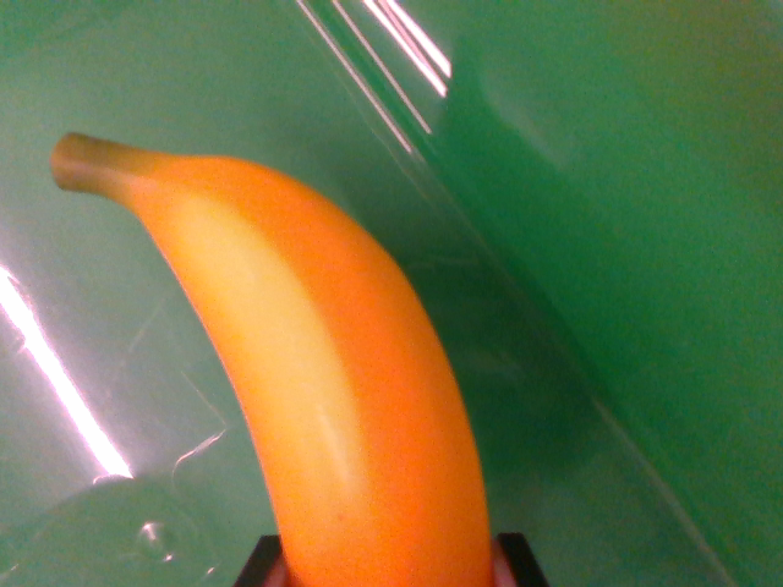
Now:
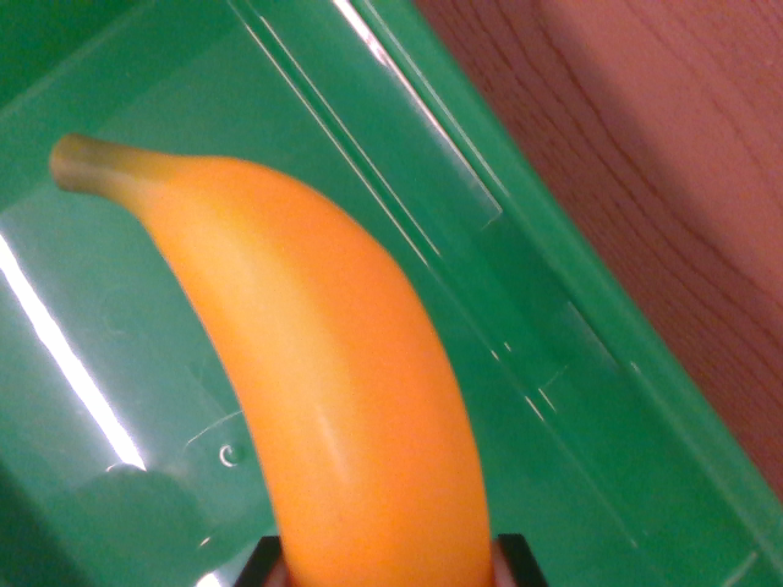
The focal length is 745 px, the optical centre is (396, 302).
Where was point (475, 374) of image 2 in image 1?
[552, 416]
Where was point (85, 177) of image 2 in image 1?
moved
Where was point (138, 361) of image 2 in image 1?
[5, 392]
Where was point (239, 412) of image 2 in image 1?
[167, 476]
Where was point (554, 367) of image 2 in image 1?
[684, 405]
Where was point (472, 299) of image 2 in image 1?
[548, 292]
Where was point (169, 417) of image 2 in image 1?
[55, 483]
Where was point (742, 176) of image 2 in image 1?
out of view
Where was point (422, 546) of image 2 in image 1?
moved
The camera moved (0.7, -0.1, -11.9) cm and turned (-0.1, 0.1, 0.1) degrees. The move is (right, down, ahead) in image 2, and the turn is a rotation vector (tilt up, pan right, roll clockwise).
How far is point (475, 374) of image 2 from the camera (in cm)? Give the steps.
Match in image 1: (552, 416)
Lens distortion: small
With the camera's turn undone = (552, 416) rotated by (0.1, -0.1, -0.1) degrees = (551, 414)
Shift in x = 551 - 475 = 76 px
Pixels from centre = 551 - 396 = 155 px
Depth = (focal length × move right - pixels from centre × move ahead) / shift = (745 × 0.7 - 155 × (-11.9)) / 76 = (521.5 - (-1844.5)) / 76 = 2366 / 76 = 31.1 cm
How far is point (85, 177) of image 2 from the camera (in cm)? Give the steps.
Match in image 1: it moved, so can't triangulate
Estimated depth ≈ 14.1 cm
